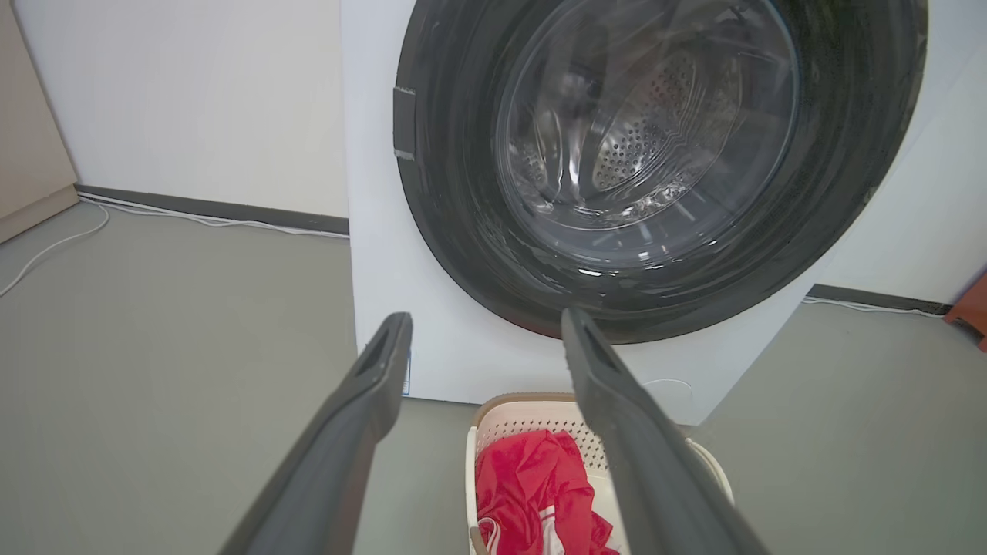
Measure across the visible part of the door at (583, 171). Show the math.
Physical size: about 50.4 cm
Edge pixels: (401, 171), (886, 171)
Size in pixels = 886 - 401 = 485 px
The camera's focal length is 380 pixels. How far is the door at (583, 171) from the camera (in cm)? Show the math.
Depth = focal length * physical size / size in pixels = 380 * 50.4 / 485 = 39.5 cm
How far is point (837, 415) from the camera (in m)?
0.774
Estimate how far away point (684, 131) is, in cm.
42.9
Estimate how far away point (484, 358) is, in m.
0.587
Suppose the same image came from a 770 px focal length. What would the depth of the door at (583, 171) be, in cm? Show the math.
Depth = focal length * physical size / size in pixels = 770 * 50.4 / 485 = 80.0 cm
